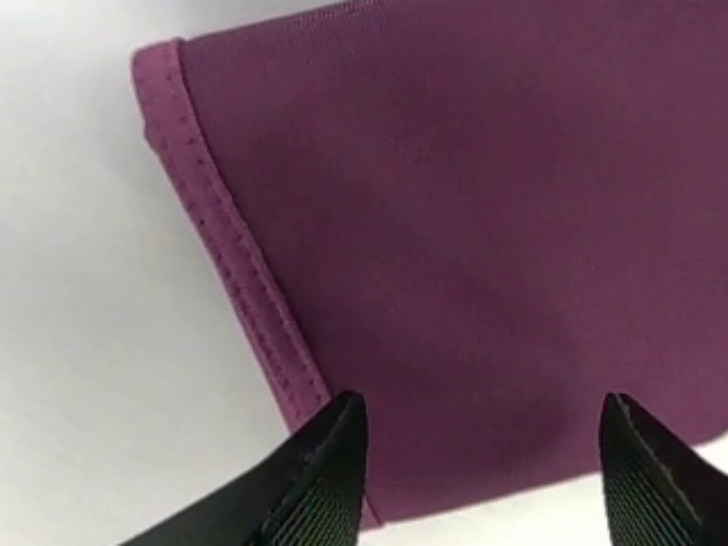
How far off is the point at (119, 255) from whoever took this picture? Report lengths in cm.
Depth: 18.5 centimeters.
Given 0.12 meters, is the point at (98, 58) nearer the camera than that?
no
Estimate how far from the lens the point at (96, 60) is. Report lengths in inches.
Roughly 6.9 inches.
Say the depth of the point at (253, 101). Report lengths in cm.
14.5 centimeters.
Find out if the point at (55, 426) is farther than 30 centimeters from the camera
no
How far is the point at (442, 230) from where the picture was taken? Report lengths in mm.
Depth: 150 millimeters.
